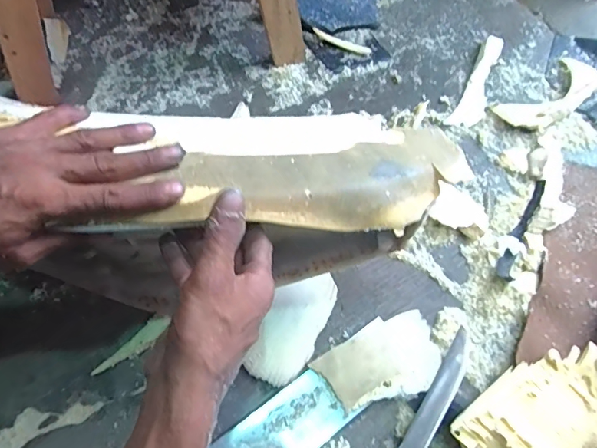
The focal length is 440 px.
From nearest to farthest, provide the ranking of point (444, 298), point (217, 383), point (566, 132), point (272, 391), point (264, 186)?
point (217, 383)
point (264, 186)
point (272, 391)
point (444, 298)
point (566, 132)

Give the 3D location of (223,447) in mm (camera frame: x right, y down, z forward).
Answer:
(-83, 247, 490)

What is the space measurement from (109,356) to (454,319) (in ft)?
1.41

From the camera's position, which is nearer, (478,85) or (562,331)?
(562,331)

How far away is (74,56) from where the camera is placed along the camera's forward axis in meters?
0.75

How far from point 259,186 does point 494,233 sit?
414 mm

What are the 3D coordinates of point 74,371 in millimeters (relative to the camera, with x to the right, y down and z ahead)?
(-264, 174, 523)

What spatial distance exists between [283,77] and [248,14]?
6.84 inches

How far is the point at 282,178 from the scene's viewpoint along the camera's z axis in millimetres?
355

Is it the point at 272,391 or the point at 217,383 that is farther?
the point at 272,391

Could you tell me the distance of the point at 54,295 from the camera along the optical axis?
563 mm

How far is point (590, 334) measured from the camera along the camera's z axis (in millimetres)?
558

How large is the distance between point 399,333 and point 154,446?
35.3 centimetres

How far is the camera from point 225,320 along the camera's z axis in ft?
0.90

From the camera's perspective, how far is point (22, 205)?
0.28 metres

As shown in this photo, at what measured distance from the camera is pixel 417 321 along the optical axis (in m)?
0.55

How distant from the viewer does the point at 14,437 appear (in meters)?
0.49

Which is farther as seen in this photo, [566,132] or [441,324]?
[566,132]

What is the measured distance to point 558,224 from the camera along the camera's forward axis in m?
0.62

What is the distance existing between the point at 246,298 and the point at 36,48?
540 mm

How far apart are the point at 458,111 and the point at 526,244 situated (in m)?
0.25

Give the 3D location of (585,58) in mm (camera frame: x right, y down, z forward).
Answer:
(511, -294, 788)

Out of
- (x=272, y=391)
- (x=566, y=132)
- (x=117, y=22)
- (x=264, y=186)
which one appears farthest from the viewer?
(x=117, y=22)
